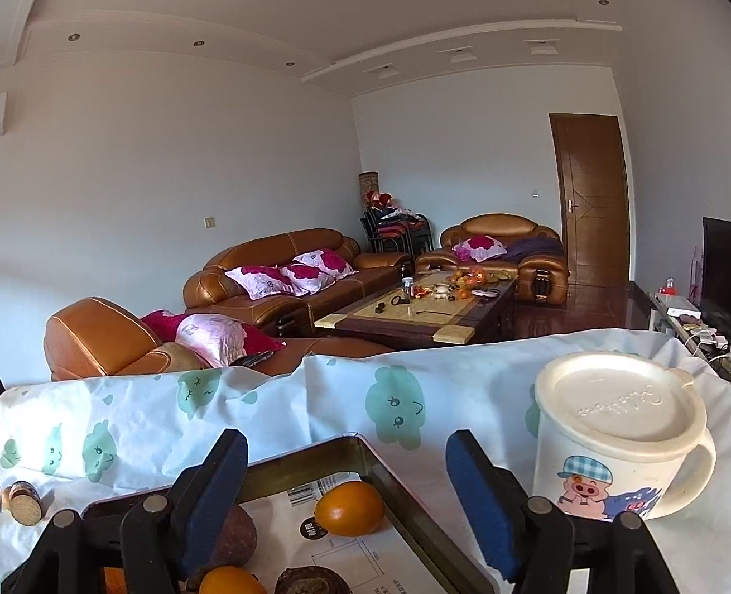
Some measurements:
Question: Point 279,309: more than 1.1 m from the lens or not?
Answer: yes

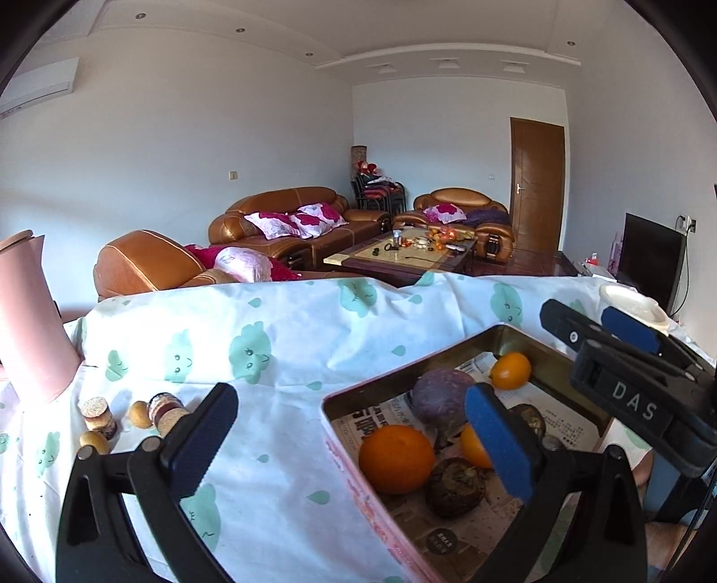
Question: Point 376,242: more than 4.5 m from the lens or not?
Answer: no

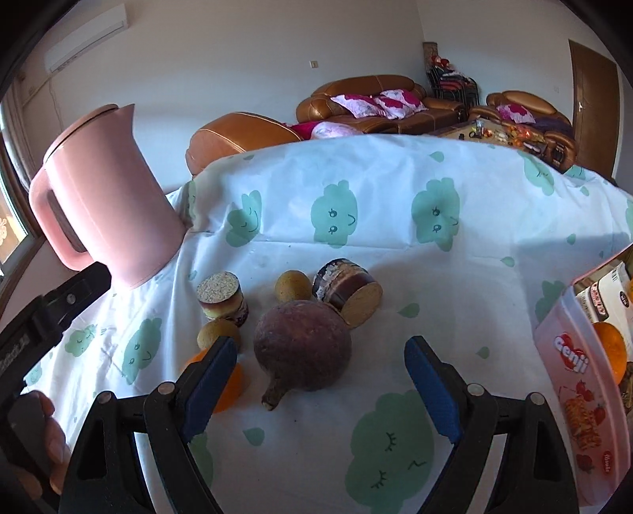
Question: Point 449,130: more than 0.9 m from the lens or not?
Answer: yes

